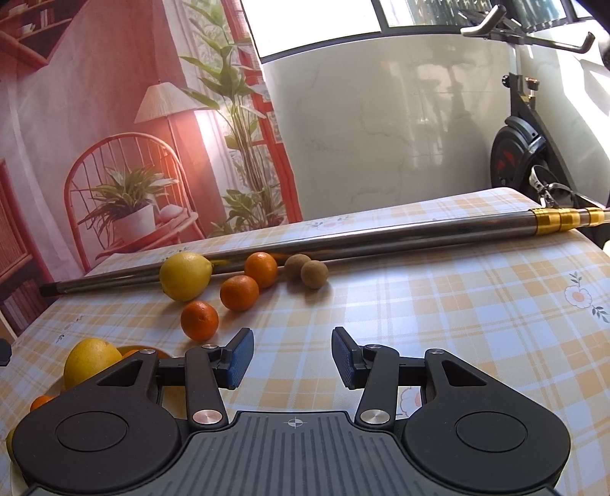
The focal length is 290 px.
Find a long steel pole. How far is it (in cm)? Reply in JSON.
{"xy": [346, 240], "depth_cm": 29.4}
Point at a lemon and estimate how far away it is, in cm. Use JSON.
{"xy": [185, 274], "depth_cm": 29.6}
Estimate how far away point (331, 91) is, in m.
1.121
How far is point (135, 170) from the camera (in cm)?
74.2
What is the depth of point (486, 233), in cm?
24.6
